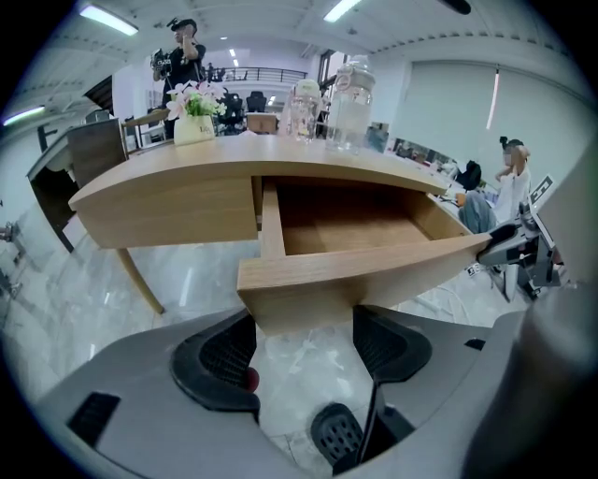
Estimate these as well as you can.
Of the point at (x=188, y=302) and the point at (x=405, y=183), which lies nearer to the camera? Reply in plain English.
Weighing the point at (x=188, y=302) against the point at (x=405, y=183) for camera distance, the nearer is the point at (x=405, y=183).
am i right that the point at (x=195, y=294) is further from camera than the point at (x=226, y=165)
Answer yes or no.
Yes
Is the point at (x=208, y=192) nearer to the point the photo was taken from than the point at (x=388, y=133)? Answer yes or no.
Yes
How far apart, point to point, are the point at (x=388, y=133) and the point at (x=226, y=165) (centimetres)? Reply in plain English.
The point at (x=388, y=133) and the point at (x=226, y=165) are 352.6 centimetres apart.
